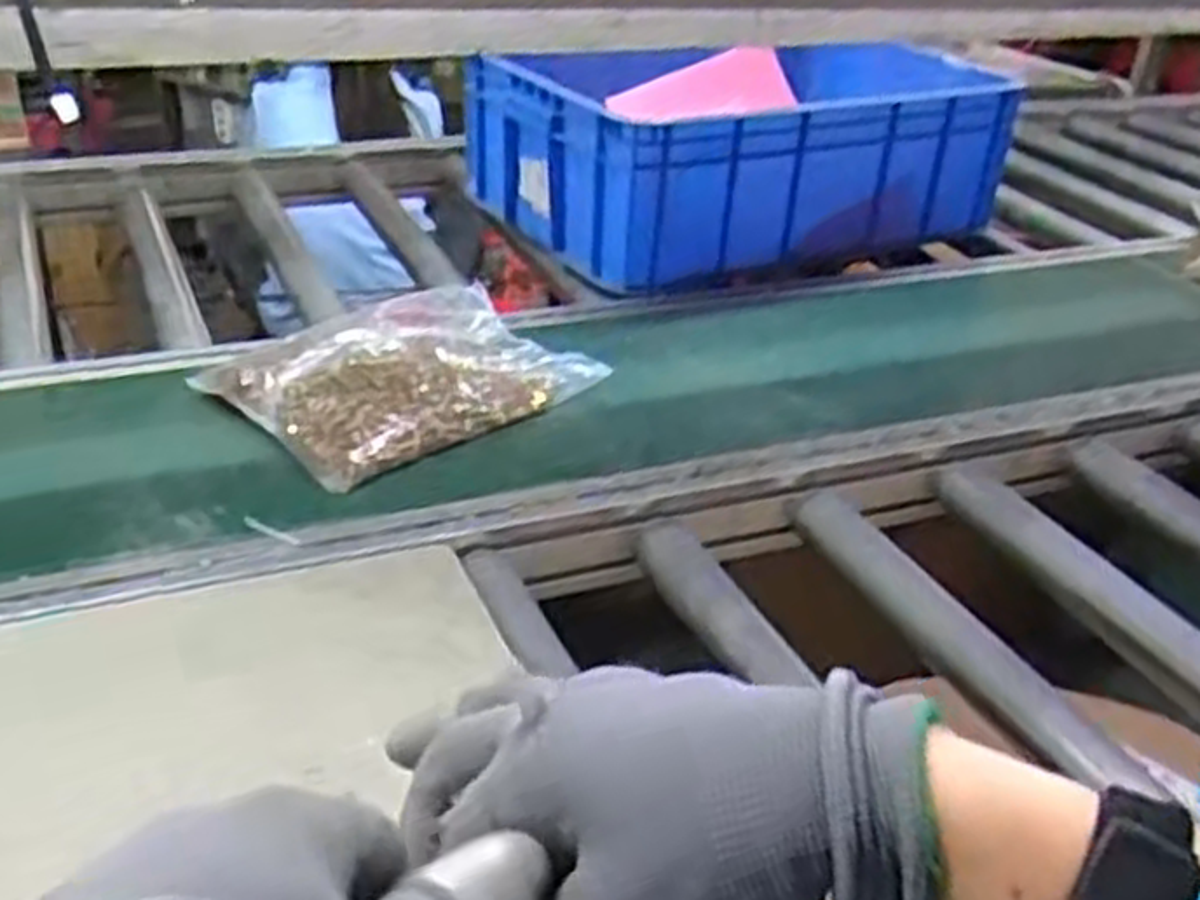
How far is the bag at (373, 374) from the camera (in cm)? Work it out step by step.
Endpoints: (189, 385), (611, 369)
True size ≈ 37.6 cm
Size in the image = √((611 − 189)² + (385 − 369)²) = 422 px
Focal length ≈ 1220 px
Depth = focal length × true size / size in the image = 1220 × 37.6 / 422 = 108.7 cm
